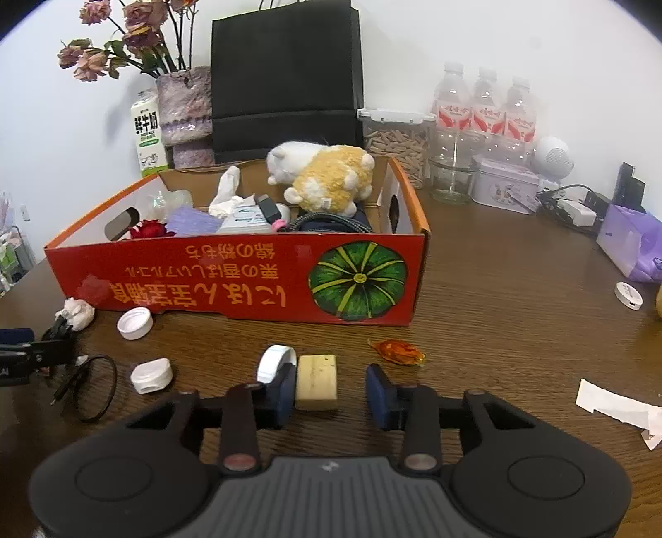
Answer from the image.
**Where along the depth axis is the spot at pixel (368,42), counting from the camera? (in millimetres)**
Roughly 408 mm.

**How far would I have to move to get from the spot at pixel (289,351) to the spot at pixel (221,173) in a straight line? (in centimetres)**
My estimate is 31.8 cm.

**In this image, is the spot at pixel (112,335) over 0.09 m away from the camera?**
yes

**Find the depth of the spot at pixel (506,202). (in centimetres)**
Depth: 40.3 cm.

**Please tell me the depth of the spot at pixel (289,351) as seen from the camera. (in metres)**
I'd estimate 0.156 m.

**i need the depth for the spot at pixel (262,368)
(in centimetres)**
Looks like 13.9 cm.

